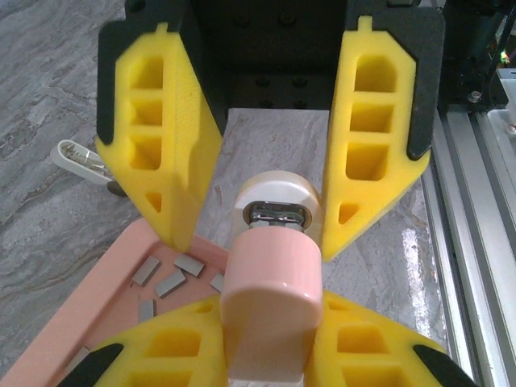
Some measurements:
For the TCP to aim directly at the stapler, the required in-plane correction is 0.1 cm to the right and 2.9 cm up.
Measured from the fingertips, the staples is 19.5 cm away.
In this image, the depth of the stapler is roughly 6.0 cm.
